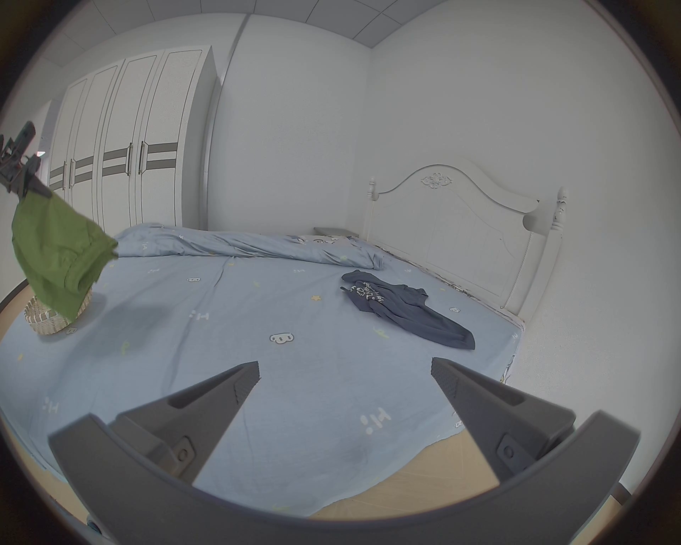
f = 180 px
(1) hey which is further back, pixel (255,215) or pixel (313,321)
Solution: Pixel (255,215)
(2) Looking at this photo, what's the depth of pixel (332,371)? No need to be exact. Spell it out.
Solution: Thirty-two centimetres
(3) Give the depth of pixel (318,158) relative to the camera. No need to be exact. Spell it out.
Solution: One hundred seventy-seven centimetres
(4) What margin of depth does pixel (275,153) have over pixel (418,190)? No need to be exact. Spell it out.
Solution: Forty-seven centimetres
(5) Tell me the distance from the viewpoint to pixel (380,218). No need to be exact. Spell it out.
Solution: One hundred forty-nine centimetres
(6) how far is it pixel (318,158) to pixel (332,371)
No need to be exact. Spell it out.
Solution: Two hundred three centimetres
